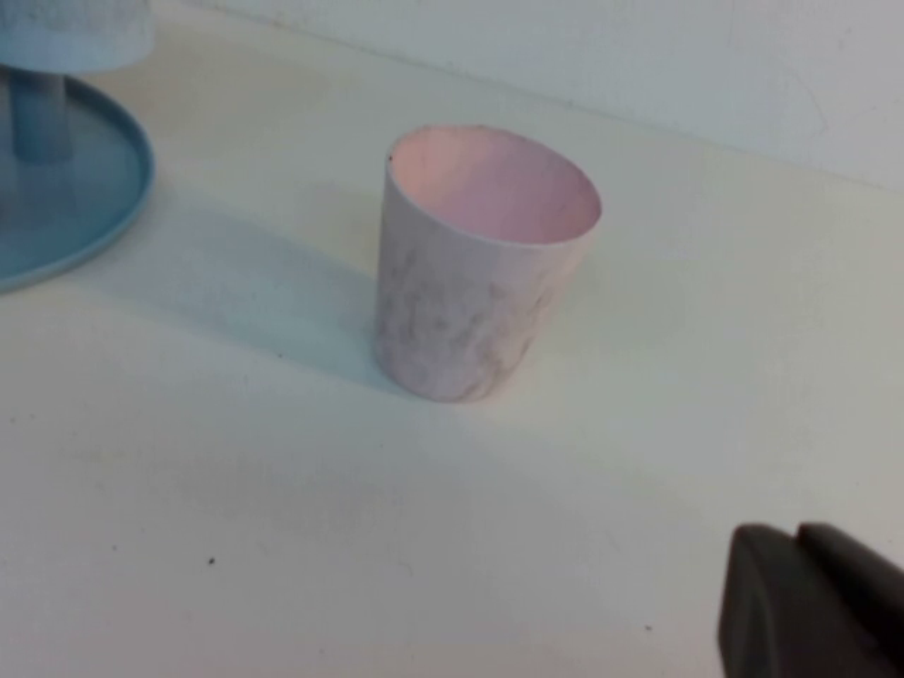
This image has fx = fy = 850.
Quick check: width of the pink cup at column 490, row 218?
Close to 0.07 m.
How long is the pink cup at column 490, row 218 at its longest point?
0.10 m, roughly.
